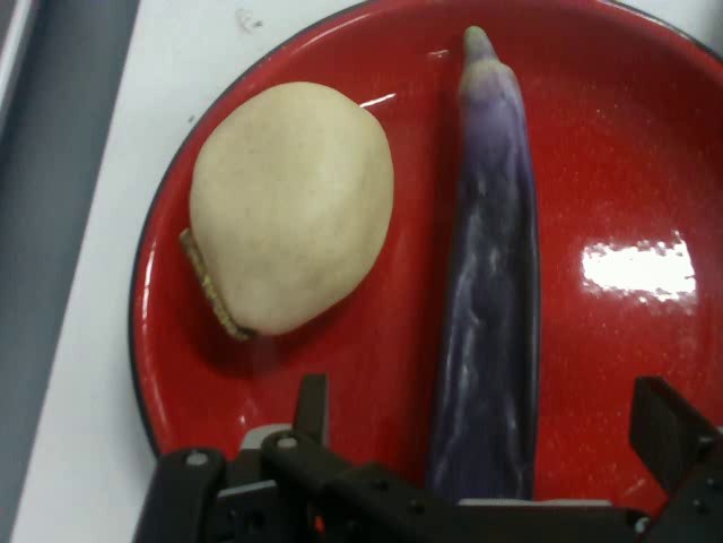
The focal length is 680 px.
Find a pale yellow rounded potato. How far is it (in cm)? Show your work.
Pixel: (287, 210)
Edge pixels: (188, 256), (390, 154)
Size in pixels = √((390 - 188)² + (256 - 154)²) = 226 px
Physical size ≈ 8.0 cm
Distance from the camera = focal length × physical size / size in pixels = 680 × 8.0 / 226 = 24.1 cm
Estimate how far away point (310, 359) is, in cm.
26.9
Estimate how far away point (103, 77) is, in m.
0.343
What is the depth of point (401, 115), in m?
0.295
